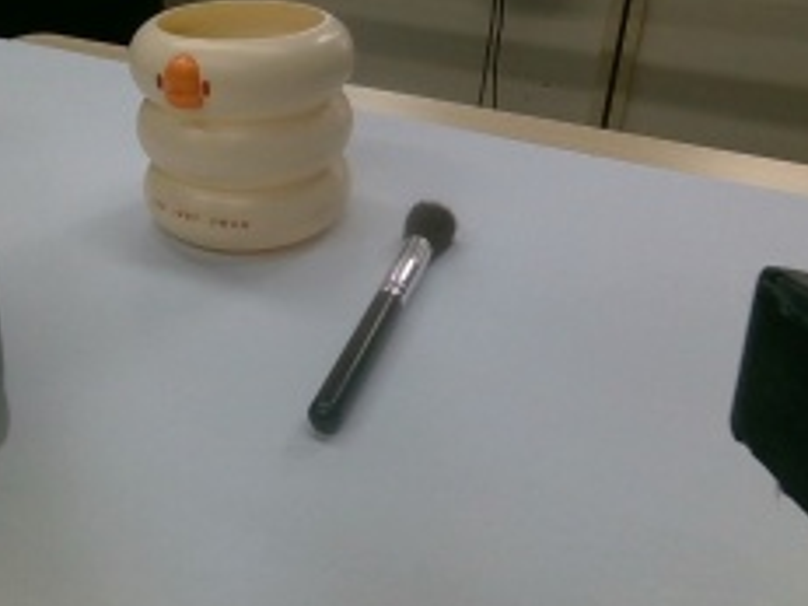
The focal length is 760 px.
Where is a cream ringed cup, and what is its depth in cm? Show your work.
Position in the image: (239, 127)
Edge pixels: (138, 127), (351, 127)
Apparent size = 351 − 138 = 213 px
True size ≈ 9.7 cm
Distance from the camera = focal length × true size / apparent size = 760 × 9.7 / 213 = 34.6 cm
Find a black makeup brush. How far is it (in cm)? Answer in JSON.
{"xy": [383, 313], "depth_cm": 29.9}
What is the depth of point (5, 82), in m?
0.585
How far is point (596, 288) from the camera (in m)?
0.330
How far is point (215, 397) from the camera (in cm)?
27.3
